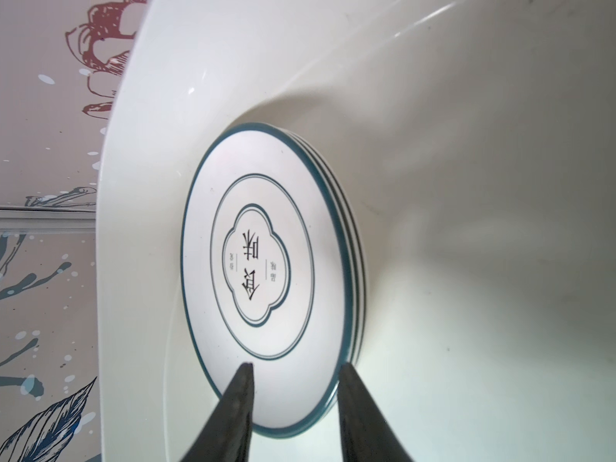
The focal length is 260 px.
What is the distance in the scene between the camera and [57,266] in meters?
0.518

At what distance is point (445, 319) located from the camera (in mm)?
115

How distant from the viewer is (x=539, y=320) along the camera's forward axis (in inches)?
3.76

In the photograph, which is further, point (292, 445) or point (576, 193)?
point (292, 445)

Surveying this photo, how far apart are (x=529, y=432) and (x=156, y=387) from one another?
0.795 ft

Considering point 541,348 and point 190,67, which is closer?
point 541,348

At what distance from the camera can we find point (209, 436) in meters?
0.062

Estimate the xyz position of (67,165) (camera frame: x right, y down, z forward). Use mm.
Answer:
(-353, -90, 361)

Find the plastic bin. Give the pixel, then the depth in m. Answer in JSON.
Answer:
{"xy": [487, 200], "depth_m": 0.104}

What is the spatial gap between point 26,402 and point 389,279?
0.709 m

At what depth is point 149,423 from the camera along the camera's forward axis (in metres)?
0.207

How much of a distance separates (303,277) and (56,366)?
2.135 ft

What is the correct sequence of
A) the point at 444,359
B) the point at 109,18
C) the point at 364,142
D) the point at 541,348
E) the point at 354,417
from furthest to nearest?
the point at 109,18 → the point at 364,142 → the point at 444,359 → the point at 541,348 → the point at 354,417

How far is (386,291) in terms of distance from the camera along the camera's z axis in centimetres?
13.2

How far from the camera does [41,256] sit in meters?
0.503

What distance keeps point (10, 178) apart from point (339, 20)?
1.730 feet

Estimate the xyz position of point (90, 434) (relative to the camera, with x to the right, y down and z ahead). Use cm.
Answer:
(-45.0, 39.2, 51.7)

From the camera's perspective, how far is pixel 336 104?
0.476 ft
